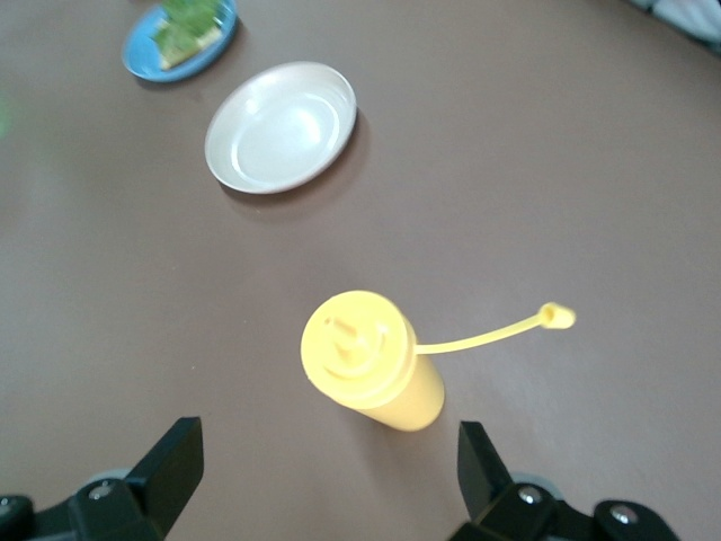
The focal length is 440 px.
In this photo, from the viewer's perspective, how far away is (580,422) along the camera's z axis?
0.332 metres

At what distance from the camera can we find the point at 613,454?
0.318 meters

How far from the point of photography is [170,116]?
2.093ft

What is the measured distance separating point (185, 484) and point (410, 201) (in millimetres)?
368

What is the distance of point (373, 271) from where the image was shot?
1.429 ft

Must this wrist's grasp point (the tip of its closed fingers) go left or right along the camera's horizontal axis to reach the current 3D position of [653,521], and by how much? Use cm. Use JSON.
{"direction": "right", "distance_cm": 7.4}

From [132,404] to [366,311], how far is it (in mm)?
343

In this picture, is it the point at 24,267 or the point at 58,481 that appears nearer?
the point at 58,481

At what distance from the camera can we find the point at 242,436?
403mm

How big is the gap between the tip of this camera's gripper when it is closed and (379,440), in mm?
222

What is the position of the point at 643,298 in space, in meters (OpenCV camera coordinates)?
(0.231, 0.021, 0.356)

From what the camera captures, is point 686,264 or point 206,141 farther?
point 206,141

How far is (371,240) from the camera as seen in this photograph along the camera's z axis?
0.452 metres

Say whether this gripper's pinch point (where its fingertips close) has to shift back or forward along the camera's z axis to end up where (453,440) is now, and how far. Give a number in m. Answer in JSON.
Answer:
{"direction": "forward", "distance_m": 0.188}

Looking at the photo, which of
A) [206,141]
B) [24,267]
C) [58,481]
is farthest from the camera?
[24,267]

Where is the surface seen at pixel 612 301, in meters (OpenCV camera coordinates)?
(0.208, 0.024, 0.362)

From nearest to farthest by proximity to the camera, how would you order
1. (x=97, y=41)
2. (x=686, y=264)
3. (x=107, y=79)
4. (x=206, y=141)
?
(x=686, y=264)
(x=206, y=141)
(x=107, y=79)
(x=97, y=41)

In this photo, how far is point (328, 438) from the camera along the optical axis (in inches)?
14.98

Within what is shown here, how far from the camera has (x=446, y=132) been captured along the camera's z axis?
0.483 meters

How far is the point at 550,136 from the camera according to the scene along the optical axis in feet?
1.459

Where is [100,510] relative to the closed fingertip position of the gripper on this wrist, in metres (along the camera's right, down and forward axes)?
(-0.050, -0.005, -0.064)

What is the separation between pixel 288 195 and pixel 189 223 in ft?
0.438

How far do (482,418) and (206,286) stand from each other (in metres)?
0.320

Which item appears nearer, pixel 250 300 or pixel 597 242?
pixel 597 242

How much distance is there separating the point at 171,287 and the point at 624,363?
18.09 inches

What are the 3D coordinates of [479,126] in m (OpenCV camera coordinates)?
(0.127, -0.159, 0.474)

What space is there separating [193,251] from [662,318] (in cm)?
47.6
